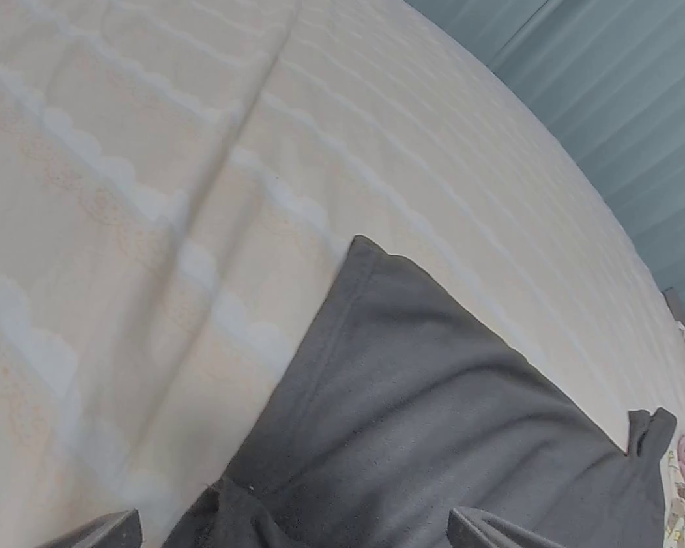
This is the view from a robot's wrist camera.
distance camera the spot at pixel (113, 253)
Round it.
Around 12 centimetres.
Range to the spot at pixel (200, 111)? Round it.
The depth is 20 centimetres.
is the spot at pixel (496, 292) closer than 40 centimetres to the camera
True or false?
True.
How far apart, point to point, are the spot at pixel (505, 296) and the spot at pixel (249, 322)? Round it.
About 22 centimetres, straight-line.
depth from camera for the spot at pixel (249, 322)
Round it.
I'd say 14 centimetres.
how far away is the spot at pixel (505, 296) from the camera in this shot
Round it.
Roughly 27 centimetres from the viewpoint.
